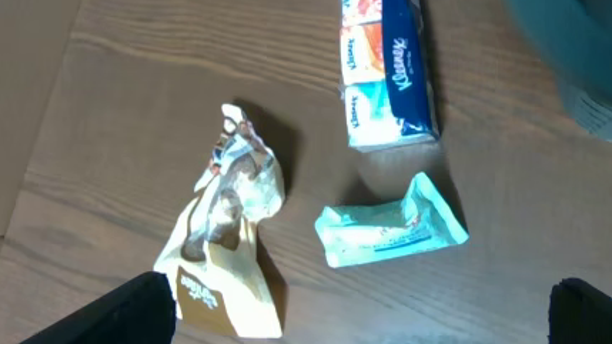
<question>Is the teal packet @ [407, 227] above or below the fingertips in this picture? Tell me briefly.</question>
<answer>In the picture, the teal packet @ [407, 227] is above the fingertips.</answer>
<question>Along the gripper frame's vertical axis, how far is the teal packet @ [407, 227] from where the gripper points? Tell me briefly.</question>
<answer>The gripper should go 15.8 centimetres down.</answer>
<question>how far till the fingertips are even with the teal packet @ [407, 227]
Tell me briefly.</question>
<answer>23.2 centimetres along the approach axis.</answer>
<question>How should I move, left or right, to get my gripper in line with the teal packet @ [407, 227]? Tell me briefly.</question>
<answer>I'm going with right.</answer>
